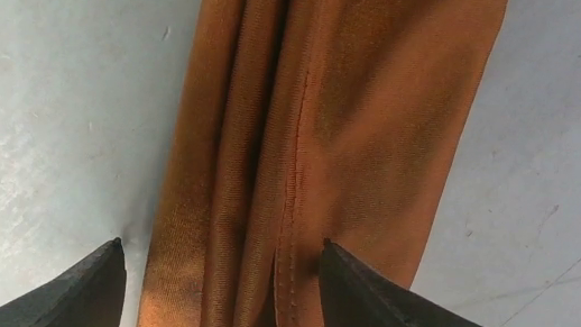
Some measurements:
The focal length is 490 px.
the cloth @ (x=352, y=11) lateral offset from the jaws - right by 36 millimeters
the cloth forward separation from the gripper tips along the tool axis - 40 millimeters
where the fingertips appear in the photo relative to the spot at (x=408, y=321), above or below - above
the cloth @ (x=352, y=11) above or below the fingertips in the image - above
